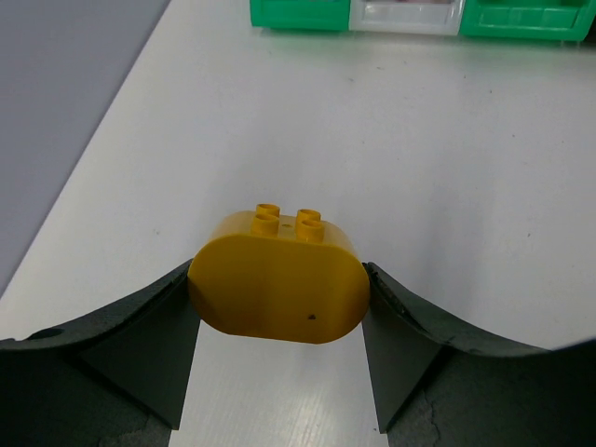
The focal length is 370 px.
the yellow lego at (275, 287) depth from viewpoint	122 mm.
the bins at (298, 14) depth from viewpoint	425 mm.
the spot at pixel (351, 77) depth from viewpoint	423 mm.
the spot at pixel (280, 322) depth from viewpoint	125 mm.
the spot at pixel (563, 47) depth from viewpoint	393 mm.
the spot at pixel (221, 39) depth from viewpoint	480 mm.
